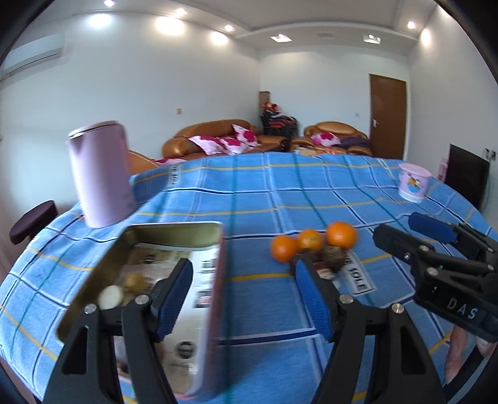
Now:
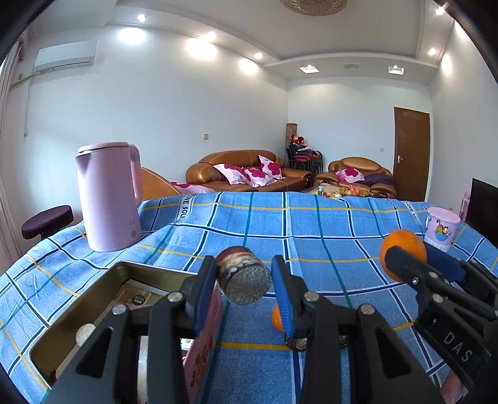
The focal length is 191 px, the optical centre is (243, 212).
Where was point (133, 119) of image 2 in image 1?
[105, 103]
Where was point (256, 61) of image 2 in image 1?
[226, 33]
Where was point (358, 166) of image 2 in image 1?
[333, 130]
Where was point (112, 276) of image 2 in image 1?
[121, 243]
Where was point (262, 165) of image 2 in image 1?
[237, 133]
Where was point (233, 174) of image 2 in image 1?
[209, 144]
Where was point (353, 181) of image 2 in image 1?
[329, 144]
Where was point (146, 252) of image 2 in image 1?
[146, 218]
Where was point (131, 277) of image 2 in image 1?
[139, 241]
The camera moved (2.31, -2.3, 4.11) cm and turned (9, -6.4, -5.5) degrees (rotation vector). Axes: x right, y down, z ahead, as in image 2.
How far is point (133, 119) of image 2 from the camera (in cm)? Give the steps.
Match in image 1: (105, 103)
Lens distortion: too large to triangulate
Depth ≈ 177.2 cm
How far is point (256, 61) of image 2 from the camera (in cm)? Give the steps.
Match in image 1: (226, 33)
Lens distortion: too large to triangulate
Depth ≈ 295.2 cm
